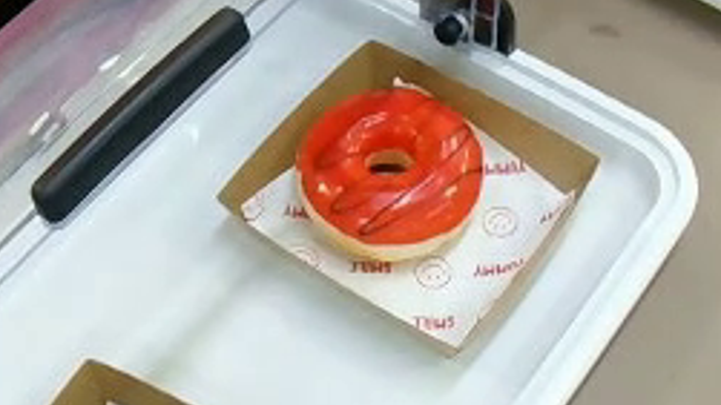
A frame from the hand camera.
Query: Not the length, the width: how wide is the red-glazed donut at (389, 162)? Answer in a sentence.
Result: The width across the red-glazed donut at (389, 162) works out to 0.090 m.
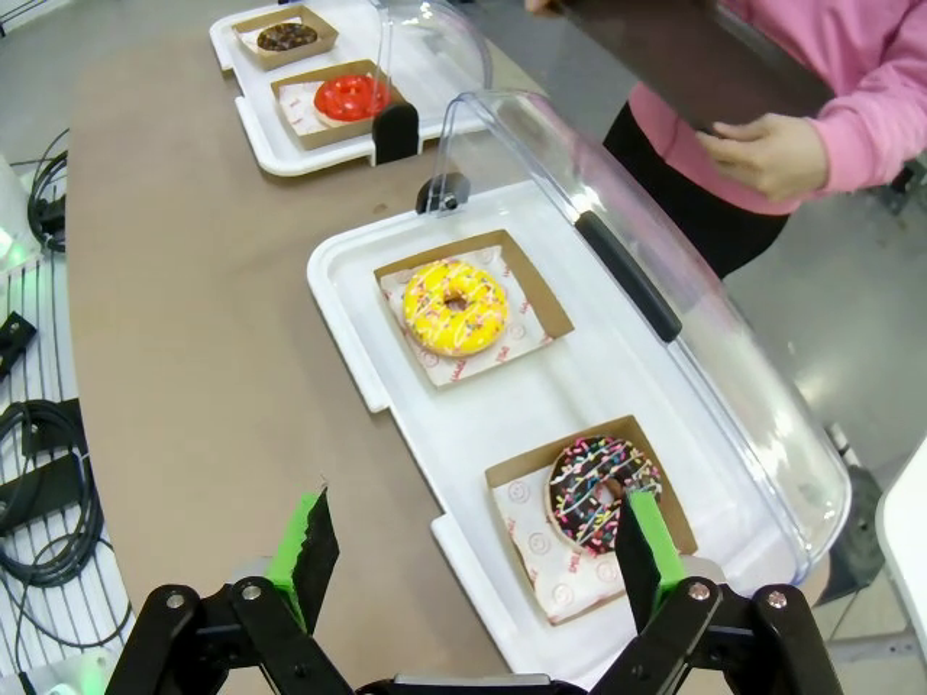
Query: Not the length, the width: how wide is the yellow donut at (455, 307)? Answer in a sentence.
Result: The width across the yellow donut at (455, 307) works out to 0.091 m.
